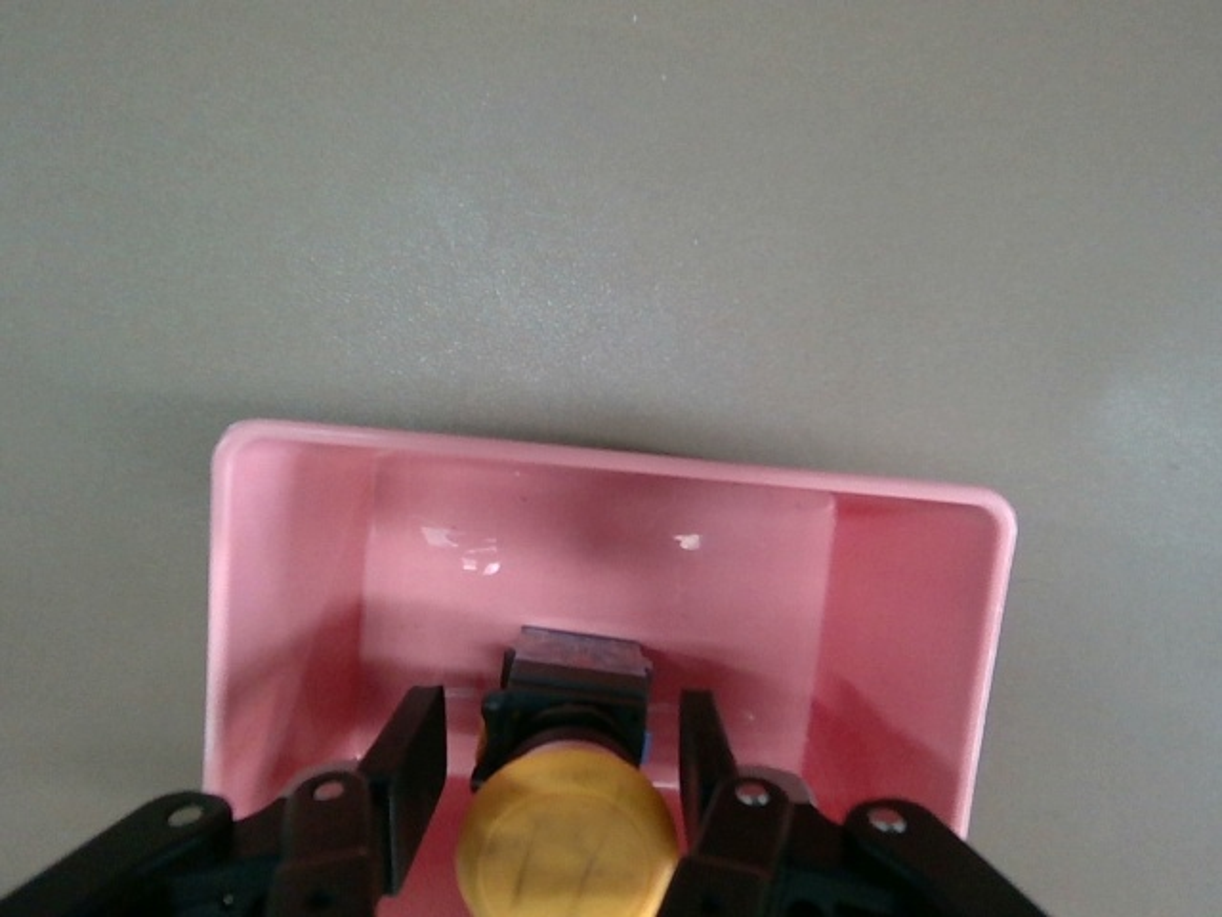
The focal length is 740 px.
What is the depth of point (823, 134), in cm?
19.5
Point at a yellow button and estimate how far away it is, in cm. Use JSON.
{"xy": [566, 831], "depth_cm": 12.5}
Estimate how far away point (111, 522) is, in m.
0.195
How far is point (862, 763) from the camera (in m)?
0.179
